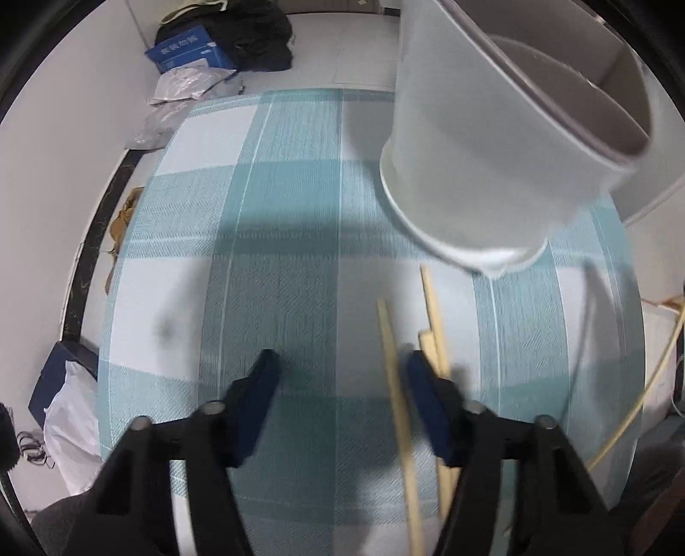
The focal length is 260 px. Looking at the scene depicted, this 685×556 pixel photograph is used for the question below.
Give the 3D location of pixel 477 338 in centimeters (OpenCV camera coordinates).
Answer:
(7.0, 2.4, 12.3)

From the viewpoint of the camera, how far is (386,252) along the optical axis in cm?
13.7

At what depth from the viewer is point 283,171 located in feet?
0.500

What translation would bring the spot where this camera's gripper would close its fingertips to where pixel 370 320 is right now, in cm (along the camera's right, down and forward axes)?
(1.4, -2.1, -0.4)

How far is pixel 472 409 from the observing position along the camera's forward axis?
0.243 feet

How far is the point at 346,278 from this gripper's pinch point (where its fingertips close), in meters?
0.042

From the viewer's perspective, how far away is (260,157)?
15.6cm

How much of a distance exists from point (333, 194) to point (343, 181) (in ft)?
0.039

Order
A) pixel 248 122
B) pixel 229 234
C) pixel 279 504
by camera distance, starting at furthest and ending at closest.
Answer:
pixel 248 122 > pixel 229 234 > pixel 279 504

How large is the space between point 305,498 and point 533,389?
13.6 centimetres

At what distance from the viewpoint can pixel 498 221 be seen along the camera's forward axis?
0.090 m

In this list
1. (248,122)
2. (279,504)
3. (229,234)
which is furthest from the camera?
(248,122)

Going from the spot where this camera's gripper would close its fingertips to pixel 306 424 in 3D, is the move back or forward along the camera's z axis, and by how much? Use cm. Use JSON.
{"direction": "back", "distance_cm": 1.8}

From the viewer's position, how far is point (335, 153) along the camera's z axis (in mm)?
157

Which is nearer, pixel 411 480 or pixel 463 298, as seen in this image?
pixel 411 480

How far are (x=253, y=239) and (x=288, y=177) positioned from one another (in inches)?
1.83

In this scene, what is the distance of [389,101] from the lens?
176 millimetres

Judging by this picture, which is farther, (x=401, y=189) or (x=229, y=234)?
(x=229, y=234)

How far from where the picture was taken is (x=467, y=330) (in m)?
0.125

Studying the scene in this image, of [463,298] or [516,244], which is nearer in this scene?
[516,244]

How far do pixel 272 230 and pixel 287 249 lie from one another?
0.049ft

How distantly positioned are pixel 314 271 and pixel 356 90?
173 millimetres

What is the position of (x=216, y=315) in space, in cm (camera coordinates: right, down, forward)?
(-6.6, 1.3, 12.7)

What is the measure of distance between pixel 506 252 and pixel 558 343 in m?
0.073

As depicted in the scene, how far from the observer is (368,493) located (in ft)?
0.332

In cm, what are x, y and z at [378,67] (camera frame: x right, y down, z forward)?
(15.7, -97.6, 83.2)

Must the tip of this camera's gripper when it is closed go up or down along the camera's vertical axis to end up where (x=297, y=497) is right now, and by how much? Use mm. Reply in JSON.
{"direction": "down", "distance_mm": 68}
